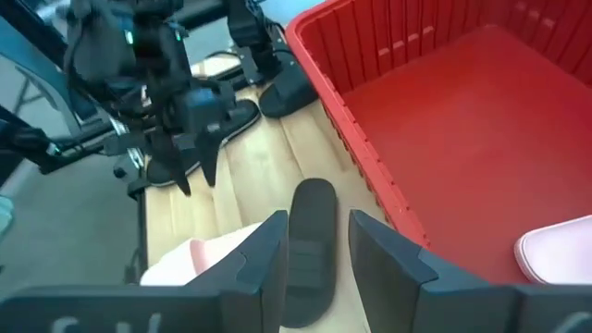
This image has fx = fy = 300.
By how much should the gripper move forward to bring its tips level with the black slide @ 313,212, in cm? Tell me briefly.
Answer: Estimated 34.2 centimeters.
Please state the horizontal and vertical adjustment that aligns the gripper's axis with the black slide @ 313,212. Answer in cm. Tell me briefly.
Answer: Go 2.0 centimeters right and 18.6 centimeters down.
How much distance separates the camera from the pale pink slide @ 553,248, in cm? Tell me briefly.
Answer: Approximately 38.1 centimeters.
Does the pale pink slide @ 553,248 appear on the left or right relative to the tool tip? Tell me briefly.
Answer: Right.
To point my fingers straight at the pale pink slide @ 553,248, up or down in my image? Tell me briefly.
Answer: Go down to aim at the pale pink slide @ 553,248.
